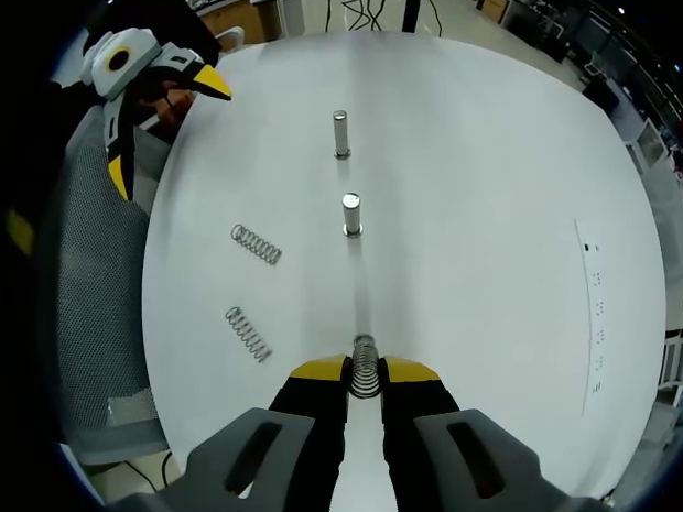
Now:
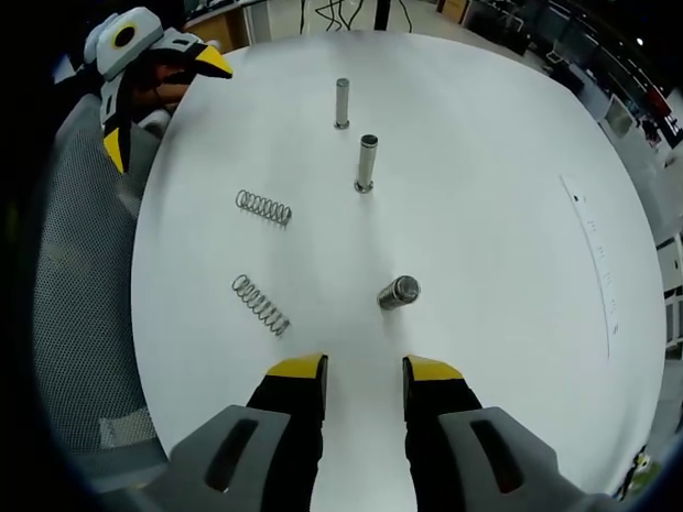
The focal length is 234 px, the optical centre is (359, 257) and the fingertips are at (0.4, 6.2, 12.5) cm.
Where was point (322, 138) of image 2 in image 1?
[322, 167]
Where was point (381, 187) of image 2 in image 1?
[373, 227]
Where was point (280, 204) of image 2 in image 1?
[270, 244]
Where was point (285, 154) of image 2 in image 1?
[283, 185]
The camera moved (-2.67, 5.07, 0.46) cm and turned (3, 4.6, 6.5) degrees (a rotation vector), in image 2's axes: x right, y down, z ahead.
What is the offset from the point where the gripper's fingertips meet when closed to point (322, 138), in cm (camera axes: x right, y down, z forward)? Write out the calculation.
In image 1: (322, 167)
Lens distortion: too large to triangulate
Estimated depth ≈ 21.7 cm
Right of the camera ≈ -3.9 cm
Down from the camera ≈ -12.3 cm
From the fingertips = (right, down, depth) - fingertips = (-3.9, -12.3, 21.7) - (0.4, 6.2, 12.5) = (-4.3, -18.5, 9.2) cm
Is that point where the fingertips would close? no
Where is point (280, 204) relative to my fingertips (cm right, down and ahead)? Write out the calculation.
In image 1: (270, 244)
Lens distortion: small
With the camera's turn undone = (270, 244) rotated by (-3, -4.6, -6.5) degrees = (248, 268)
Parallax in y = 268 - 204 = 64 px
Pixels from centre = 268 - 257 = 11 px
Depth = (focal length * move down - pixels from centre * move ahead) / parallax = (234 * 5.07 - 11 * 0.46) / 64 = (1186.38 - 5.06) / 64 = 1181.32 / 64 = 18.5 cm
Right of the camera ≈ -6.6 cm
Down from the camera ≈ -4.4 cm
From the fingertips = (right, down, depth) - fingertips = (-6.6, -4.4, 18.5) - (0.4, 6.2, 12.5) = (-7.0, -10.6, 6.0) cm
Is that point where the fingertips would close? no
